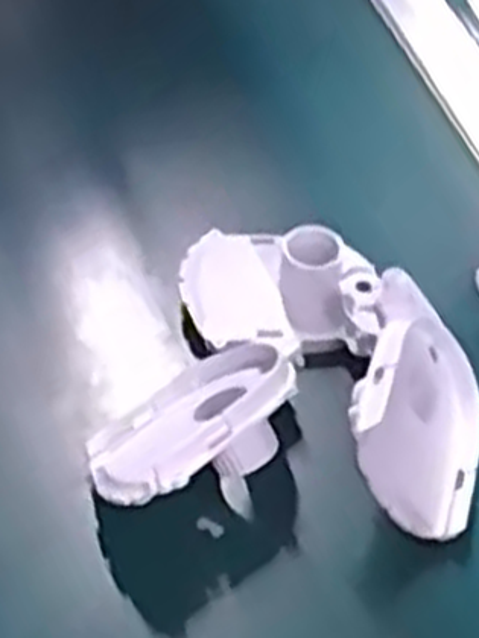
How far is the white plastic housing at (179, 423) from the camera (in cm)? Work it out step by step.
Endpoints: (92, 484), (295, 381)
Real size ≈ 8.8 cm
Size in pixels = √((295 − 92)² + (484 − 381)²) = 228 px
Focal length ≈ 1210 px
Depth = focal length × real size / size in pixels = 1210 × 8.8 / 228 = 46.7 cm
